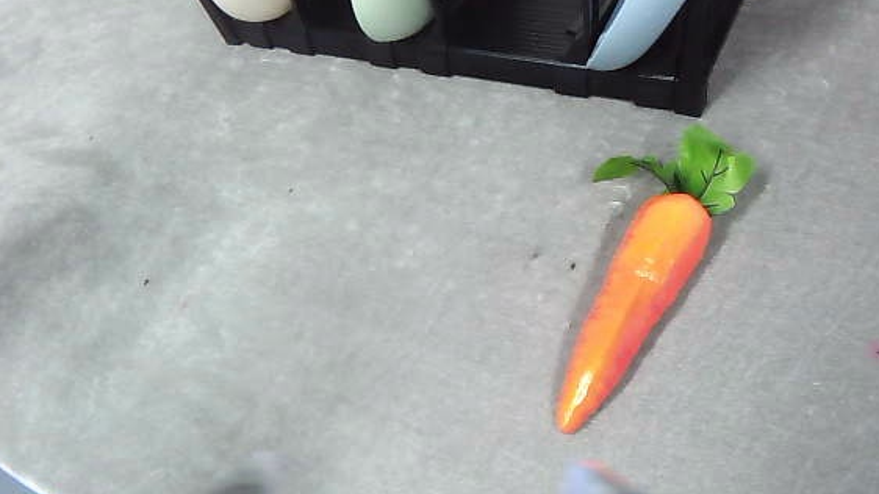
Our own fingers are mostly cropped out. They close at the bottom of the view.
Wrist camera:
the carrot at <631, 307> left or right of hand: right
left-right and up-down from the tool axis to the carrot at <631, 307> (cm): right: 10.6; down: 4.2
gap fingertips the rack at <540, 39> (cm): 43.5
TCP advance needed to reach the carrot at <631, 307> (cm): 23.0
